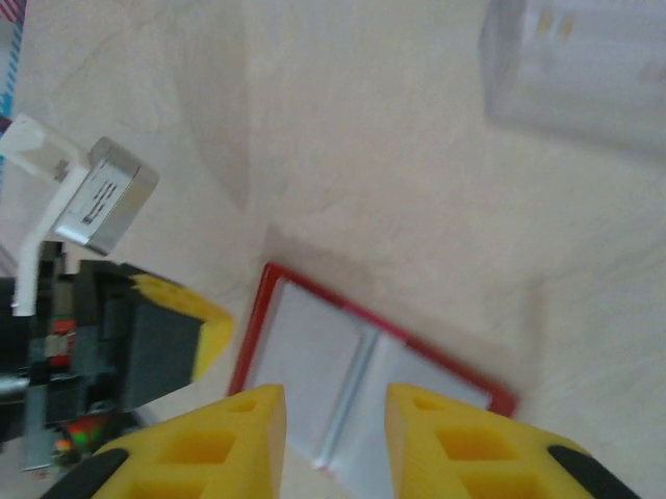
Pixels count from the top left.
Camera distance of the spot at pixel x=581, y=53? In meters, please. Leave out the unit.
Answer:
0.170
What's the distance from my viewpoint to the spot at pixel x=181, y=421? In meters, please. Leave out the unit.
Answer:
0.072
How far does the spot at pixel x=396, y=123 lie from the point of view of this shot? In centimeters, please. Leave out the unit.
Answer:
21.6
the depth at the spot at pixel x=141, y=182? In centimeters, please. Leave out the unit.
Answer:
17.0
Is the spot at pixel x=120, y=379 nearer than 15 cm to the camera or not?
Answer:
No.
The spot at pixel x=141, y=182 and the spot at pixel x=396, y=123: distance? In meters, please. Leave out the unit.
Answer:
0.130
